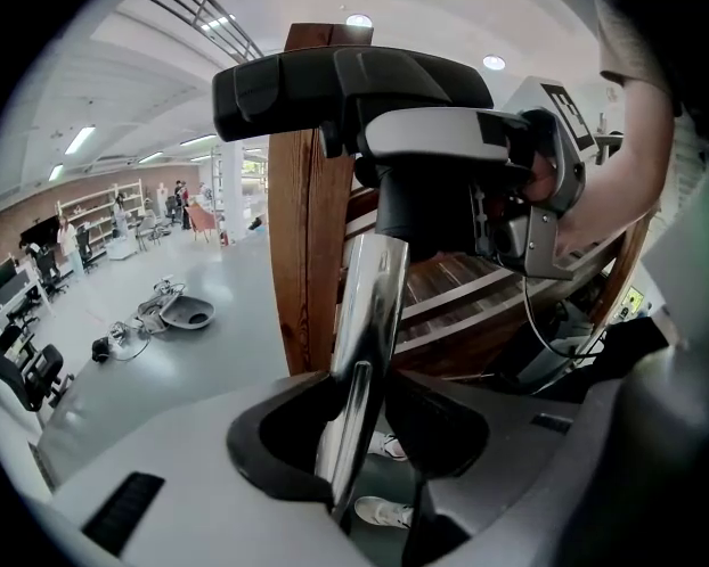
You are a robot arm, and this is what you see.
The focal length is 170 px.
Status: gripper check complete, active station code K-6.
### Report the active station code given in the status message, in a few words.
Station code K-6

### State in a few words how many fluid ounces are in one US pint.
16 US fluid ounces

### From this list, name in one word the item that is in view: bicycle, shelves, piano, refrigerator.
Shelves

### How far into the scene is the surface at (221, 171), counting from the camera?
The distance from the camera to the surface at (221, 171) is 214 centimeters.

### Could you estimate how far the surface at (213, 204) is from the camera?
The camera sees the surface at (213, 204) at a depth of 270 centimeters.

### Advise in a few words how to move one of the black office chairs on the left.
Roll it gently by its backrest.

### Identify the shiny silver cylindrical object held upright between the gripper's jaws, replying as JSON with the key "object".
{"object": "metal tube"}

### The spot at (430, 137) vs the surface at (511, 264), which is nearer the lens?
For the spot at (430, 137) versus the surface at (511, 264), closer to the camera is the spot at (430, 137).

